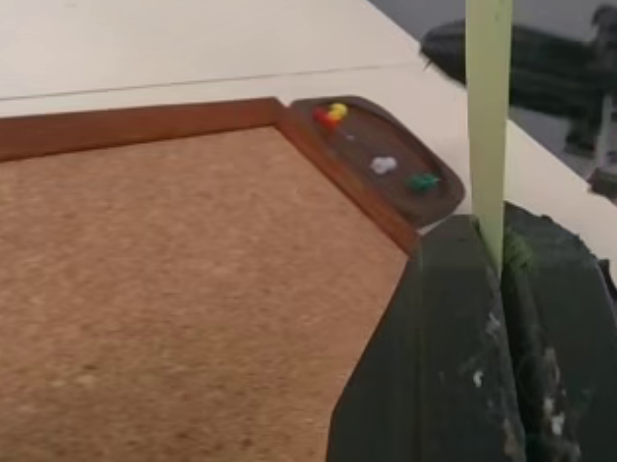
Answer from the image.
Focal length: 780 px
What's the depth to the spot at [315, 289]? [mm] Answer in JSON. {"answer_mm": 281}
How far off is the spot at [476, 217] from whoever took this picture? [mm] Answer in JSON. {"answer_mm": 89}
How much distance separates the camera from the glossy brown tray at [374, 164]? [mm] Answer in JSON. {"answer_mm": 377}
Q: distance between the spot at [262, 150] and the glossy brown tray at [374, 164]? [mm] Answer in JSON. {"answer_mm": 64}
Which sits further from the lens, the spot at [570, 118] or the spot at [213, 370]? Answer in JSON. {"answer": "spot at [570, 118]"}
